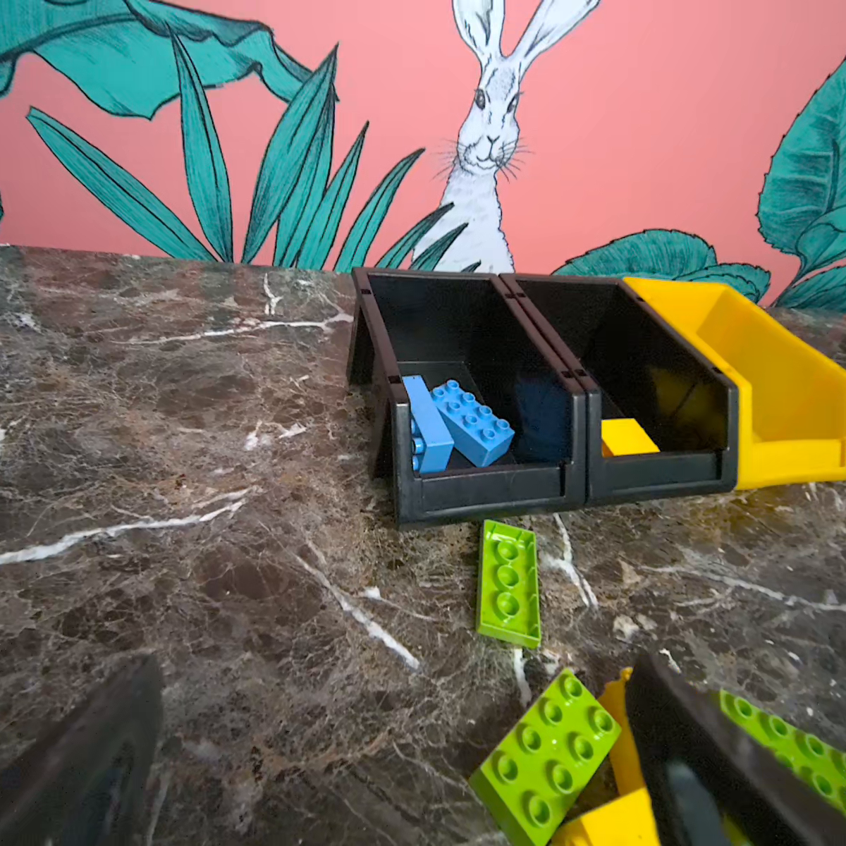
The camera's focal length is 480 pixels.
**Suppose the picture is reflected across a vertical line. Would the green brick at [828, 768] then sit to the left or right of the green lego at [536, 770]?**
left

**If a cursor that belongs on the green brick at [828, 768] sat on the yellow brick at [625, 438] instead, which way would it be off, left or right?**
left

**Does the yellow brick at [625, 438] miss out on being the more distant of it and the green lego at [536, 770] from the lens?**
no

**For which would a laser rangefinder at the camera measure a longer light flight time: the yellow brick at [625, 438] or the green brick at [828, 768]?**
the yellow brick

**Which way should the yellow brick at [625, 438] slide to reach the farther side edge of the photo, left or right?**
left

